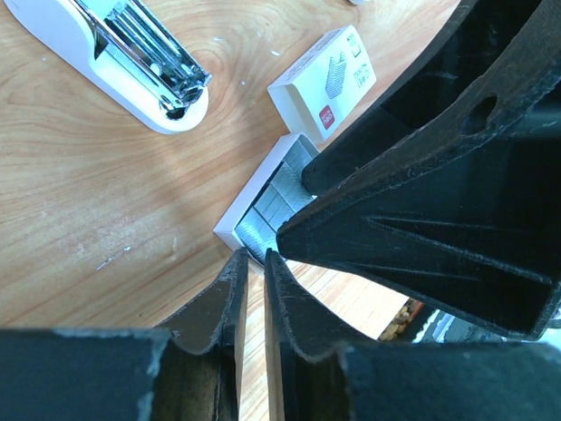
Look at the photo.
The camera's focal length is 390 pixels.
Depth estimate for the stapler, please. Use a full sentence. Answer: Looking through the camera, the stapler is about 10.7 cm away.
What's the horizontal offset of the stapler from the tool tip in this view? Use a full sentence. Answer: The side offset from the fingertips to the stapler works out to 4.3 cm left.
